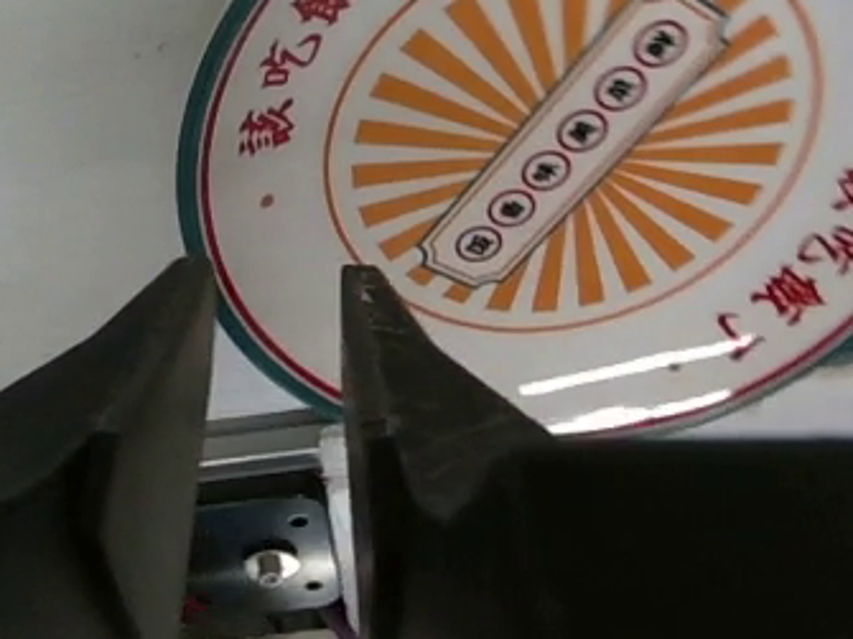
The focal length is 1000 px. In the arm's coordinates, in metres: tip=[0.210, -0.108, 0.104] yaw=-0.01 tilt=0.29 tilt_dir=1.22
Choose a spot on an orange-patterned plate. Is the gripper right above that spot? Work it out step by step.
Orange-patterned plate: at (607, 98)
Going straight down, the gripper lands at: (250, 35)
Error right in the image ~ 0.088 m
Error up in the image ~ -0.029 m
Image right, in the arm's axes = (cos(yaw), sin(yaw)) = (cos(-0.01), sin(-0.01)) = (1.000, -0.010)
Image up, in the arm's axes = (-sin(yaw), cos(yaw)) = (0.010, 1.000)
Move = error right * image right + error up * image up = 0.088 * (1.000, -0.010) + (-0.029) * (0.010, 1.000) = (0.088, -0.030) m
Target = tip + move = (0.210, -0.108) + (0.088, -0.030) = (0.298, -0.138) m
Length of the move = sqrt(0.088**2 + (-0.030)**2) = 0.093 m
Lined up (within 0.02 m)? 0.093 >= 0.02, so no
